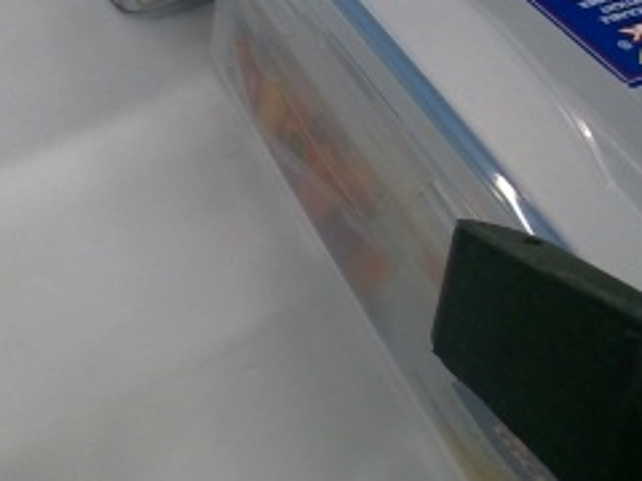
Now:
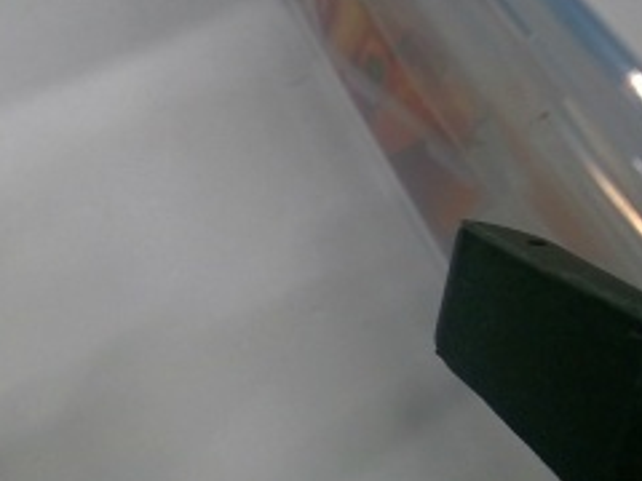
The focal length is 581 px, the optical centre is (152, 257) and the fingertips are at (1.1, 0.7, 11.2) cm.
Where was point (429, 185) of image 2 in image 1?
[348, 247]
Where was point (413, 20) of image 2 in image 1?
[317, 105]
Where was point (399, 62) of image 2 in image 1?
[312, 140]
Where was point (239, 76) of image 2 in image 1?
[180, 149]
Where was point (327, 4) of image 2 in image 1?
[254, 85]
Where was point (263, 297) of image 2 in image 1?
[208, 347]
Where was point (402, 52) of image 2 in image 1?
[313, 131]
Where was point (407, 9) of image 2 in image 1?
[312, 96]
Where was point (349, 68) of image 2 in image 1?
[275, 142]
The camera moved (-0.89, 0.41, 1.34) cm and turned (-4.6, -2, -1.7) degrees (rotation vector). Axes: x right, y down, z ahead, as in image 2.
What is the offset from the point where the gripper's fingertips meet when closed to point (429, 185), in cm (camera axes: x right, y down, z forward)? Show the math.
In image 1: (348, 247)
Lens distortion: small
With the camera's turn undone = (348, 247) rotated by (4.6, 2, 1.7) degrees = (373, 206)
Disparity in x = 373 - 429 = -56 px
Pixels from centre = 373 - 152 = 221 px
Depth = (focal length * move right - pixels from centre * move ahead) / disparity = (581 * (-0.89) - 221 * 1.34) / (-56) = (-517.09 - 296.14) / (-56) = -813.23 / (-56) = 14.5 cm
Right of the camera = (x - centre x) * depth / focal length = (429 - 152) * 14.5 / 581 = 6.9 cm
Down from the camera = (y - centre y) * depth / focal length = (185 - 257) * 14.5 / 581 = -1.8 cm
Offset = (right, down, depth) - fingertips = (6.9, -1.8, 14.5) - (1.1, 0.7, 11.2) = (5.8, -2.5, 3.3) cm
Would the fingertips close on that exact spot? no
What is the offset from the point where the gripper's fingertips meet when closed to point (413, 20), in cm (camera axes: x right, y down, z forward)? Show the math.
In image 1: (317, 105)
Lens distortion: small
With the camera's turn undone = (317, 105) rotated by (4.6, 2, 1.7) degrees = (349, 58)
Disparity in x = 349 - 413 = -64 px
Pixels from centre = 349 - 152 = 197 px
Depth = (focal length * move right - pixels from centre * move ahead) / disparity = (581 * (-0.89) - 197 * 1.34) / (-64) = (-517.09 - 263.98) / (-64) = -781.07 / (-64) = 12.2 cm
Right of the camera = (x - centre x) * depth / focal length = (413 - 152) * 12.2 / 581 = 5.5 cm
Down from the camera = (y - centre y) * depth / focal length = (20 - 257) * 12.2 / 581 = -5.0 cm
Offset = (right, down, depth) - fingertips = (5.5, -5.0, 12.2) - (1.1, 0.7, 11.2) = (4.4, -5.7, 1.0) cm
Would the fingertips close on that exact spot? no
